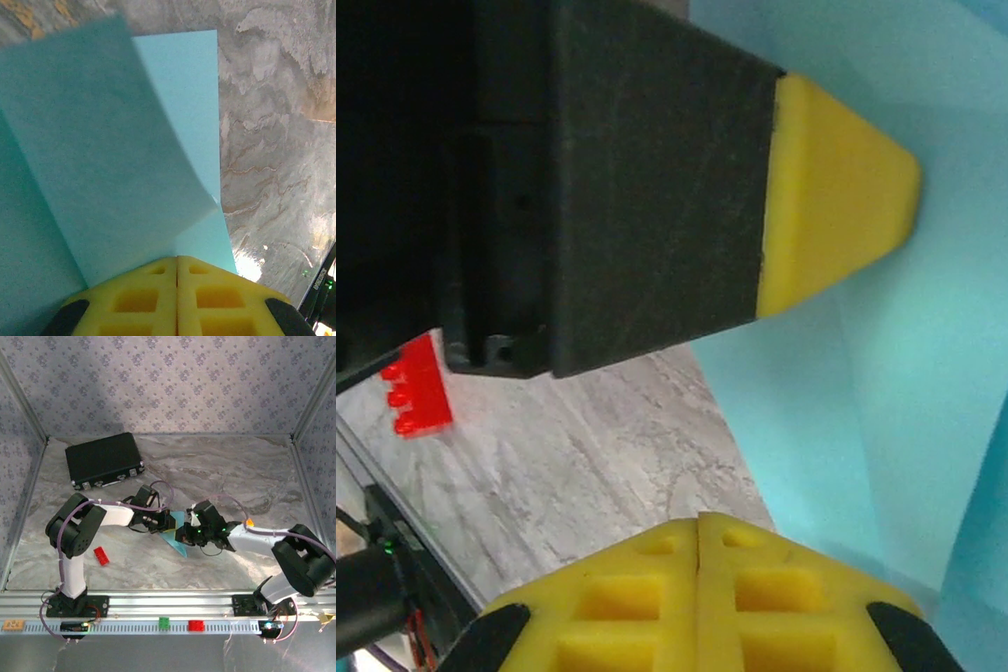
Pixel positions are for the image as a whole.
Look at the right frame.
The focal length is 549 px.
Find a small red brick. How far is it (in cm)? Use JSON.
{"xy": [419, 394], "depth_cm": 29.7}
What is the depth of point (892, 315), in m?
0.11
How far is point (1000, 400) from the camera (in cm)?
9.8
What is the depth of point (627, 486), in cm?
18.9
